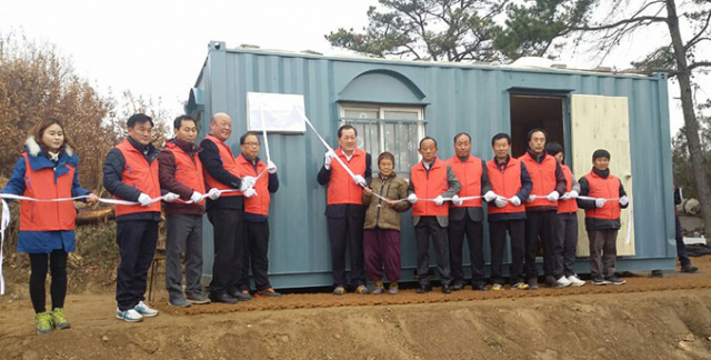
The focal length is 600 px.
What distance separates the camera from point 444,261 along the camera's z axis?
19.3ft

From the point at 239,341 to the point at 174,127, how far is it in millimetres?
1898

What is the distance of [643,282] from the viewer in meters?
6.71

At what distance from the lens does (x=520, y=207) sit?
600 cm

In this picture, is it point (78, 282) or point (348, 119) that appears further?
point (78, 282)

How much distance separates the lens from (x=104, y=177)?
4434 millimetres

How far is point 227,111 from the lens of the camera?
586 cm

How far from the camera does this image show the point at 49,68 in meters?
14.9

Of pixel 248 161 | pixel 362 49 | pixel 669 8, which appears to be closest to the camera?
pixel 248 161

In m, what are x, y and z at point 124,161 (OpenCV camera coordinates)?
(-1.74, -0.14, 4.52)

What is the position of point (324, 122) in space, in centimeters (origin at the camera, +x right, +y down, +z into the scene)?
(-32, -60, 627)

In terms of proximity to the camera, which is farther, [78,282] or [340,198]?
[78,282]

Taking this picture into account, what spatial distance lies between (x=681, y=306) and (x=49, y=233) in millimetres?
5430

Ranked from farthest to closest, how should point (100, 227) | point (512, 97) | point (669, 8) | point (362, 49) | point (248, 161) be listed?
point (362, 49)
point (669, 8)
point (100, 227)
point (512, 97)
point (248, 161)

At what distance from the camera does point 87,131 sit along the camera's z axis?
42.3 ft

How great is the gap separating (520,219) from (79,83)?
12.3 m

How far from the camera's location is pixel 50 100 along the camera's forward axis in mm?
14047

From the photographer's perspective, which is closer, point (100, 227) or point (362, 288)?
point (362, 288)

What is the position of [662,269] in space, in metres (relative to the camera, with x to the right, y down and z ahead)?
(3.85, 1.12, 7.50)

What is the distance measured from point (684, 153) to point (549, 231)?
16332 millimetres

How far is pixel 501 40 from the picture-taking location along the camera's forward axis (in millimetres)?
14172

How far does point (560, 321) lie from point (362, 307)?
1695 millimetres

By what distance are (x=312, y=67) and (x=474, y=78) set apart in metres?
1.94
